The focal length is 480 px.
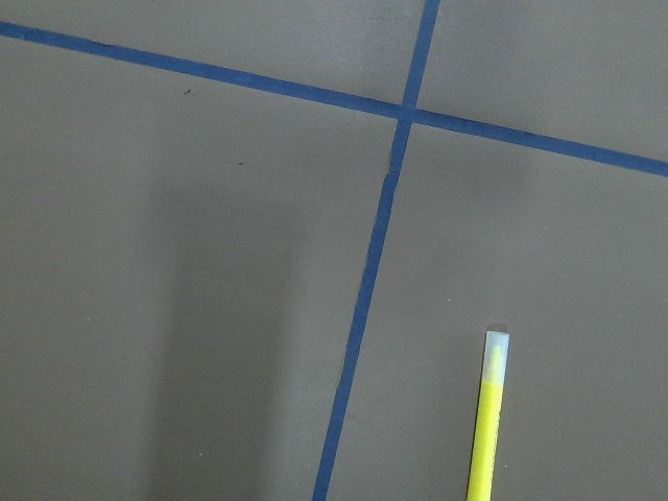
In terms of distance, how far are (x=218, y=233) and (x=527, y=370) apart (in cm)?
24.6

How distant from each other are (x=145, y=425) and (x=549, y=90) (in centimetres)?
38.3

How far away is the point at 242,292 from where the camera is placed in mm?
355

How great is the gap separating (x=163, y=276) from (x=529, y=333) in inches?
10.66

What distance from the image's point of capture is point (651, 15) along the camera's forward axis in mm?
340

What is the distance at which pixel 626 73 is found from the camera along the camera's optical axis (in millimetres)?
342

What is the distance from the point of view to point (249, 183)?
1.156 feet

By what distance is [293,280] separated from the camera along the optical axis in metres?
0.35

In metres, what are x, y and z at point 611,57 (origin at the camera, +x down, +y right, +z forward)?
(-0.136, 0.196, 0.342)

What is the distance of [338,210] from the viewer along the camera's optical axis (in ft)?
1.15

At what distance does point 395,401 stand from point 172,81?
284mm

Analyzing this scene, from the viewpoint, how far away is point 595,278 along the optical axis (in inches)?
13.65

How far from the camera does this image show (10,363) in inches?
14.25

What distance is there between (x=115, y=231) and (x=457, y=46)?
283 millimetres

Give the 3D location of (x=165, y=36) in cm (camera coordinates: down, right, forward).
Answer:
(-15.5, -12.4, 35.1)

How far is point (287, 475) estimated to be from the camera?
1.176 ft

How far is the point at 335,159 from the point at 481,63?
4.90 inches

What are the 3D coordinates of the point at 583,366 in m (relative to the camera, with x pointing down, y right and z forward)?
(0.085, 0.180, 0.349)
